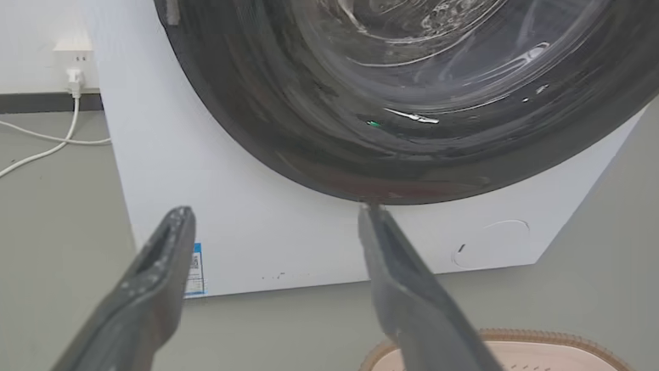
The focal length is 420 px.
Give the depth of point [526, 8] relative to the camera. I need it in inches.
Approx. 17 in.
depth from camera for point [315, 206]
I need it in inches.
Approx. 20 in.
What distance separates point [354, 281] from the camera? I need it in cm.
Approx. 64 cm.
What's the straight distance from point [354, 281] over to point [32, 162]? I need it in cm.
Approx. 72 cm.
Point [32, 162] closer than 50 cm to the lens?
No.
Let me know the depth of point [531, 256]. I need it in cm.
Approx. 71 cm.
